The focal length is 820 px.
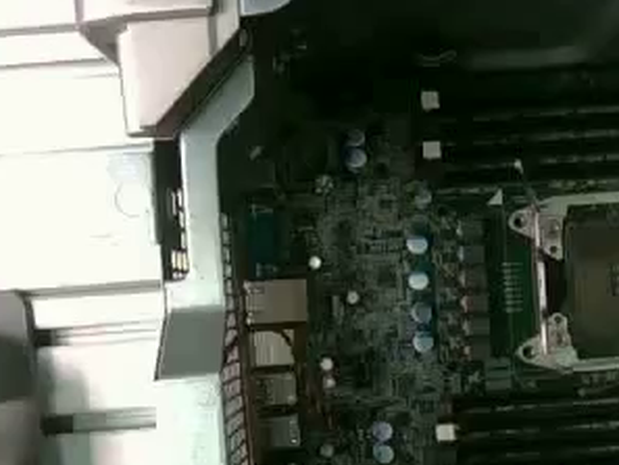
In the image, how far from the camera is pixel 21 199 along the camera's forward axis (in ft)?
1.269

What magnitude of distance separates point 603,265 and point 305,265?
0.127 m

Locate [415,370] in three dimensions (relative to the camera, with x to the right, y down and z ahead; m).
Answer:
(0.046, 0.059, 0.346)

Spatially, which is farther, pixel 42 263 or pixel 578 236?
pixel 42 263

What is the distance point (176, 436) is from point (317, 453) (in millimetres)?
155

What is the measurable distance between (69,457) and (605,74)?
11.47 inches

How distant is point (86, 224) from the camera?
383mm

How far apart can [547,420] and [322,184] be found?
13.9cm

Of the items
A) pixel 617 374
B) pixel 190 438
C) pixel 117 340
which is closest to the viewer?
pixel 190 438

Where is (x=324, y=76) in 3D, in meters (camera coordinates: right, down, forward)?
(0.007, -0.064, 0.349)

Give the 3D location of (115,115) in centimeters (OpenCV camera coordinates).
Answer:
(-8.5, -5.1, 38.6)

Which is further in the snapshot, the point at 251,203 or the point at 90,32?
the point at 251,203

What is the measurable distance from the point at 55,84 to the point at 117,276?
90 millimetres

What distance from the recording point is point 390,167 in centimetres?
35.4

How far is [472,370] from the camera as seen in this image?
1.127 feet

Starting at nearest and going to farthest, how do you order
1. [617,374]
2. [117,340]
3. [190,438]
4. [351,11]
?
1. [190,438]
2. [351,11]
3. [617,374]
4. [117,340]

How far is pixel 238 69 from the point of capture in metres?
0.225

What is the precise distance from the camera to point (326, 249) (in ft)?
1.162

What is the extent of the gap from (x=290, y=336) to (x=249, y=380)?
0.077 ft

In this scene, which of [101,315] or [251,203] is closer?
[251,203]

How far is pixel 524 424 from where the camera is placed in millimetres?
337

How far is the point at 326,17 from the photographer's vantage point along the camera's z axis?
10.95 inches

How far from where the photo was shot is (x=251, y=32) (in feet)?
0.730
